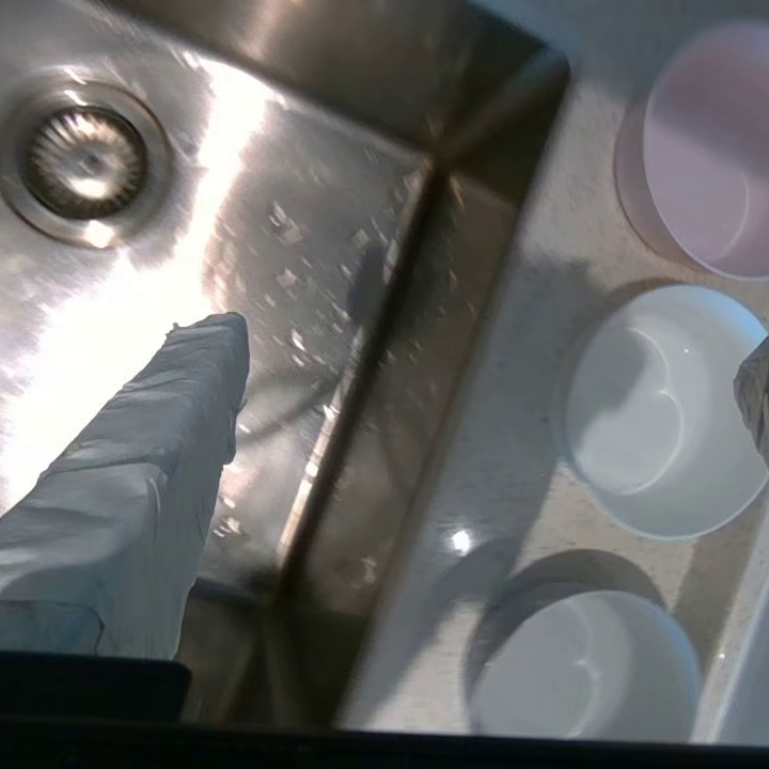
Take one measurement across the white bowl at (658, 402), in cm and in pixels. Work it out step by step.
Actual size: about 13.1 cm
Opposite edges: (658, 289), (660, 538)
Apparent size = sqrt((660 - 658)^2 + (538 - 289)^2) = 249 px
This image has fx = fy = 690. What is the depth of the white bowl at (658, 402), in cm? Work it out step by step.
Distance from the camera = focal length * actual size / apparent size = 690 * 13.1 / 249 = 36.3 cm
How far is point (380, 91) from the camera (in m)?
0.478
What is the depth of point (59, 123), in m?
0.491
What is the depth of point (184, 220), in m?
0.515
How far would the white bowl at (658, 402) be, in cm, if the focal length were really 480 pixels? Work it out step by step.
Distance from the camera = focal length * actual size / apparent size = 480 * 13.1 / 249 = 25.3 cm
